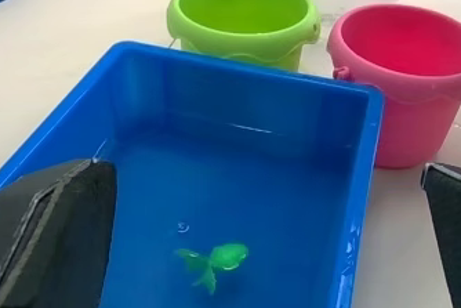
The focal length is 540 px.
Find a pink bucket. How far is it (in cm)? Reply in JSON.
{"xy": [425, 60], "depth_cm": 41.0}
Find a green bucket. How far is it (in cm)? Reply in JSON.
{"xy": [247, 17], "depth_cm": 44.2}
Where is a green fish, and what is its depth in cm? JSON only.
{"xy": [225, 256], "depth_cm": 29.2}
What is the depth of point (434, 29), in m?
0.397
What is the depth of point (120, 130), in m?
0.379
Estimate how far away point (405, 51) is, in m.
0.415
